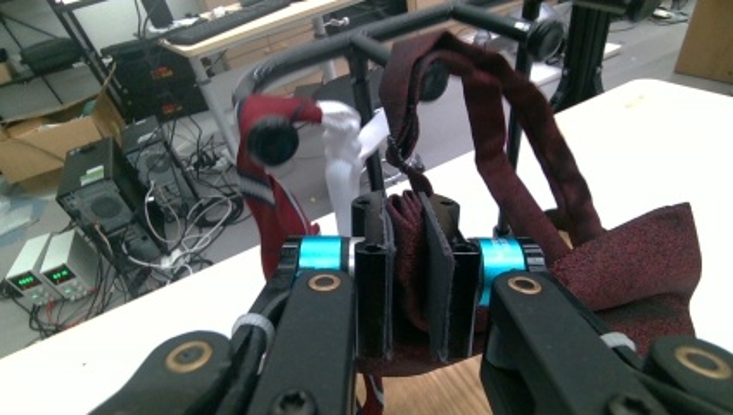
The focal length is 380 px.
- point (x=87, y=21) camera depth: 224.2 centimeters
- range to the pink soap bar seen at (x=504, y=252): Not visible
- pixel of the rack bar: (x=346, y=47)
- point (x=621, y=37) observed depth: 225.3 centimeters
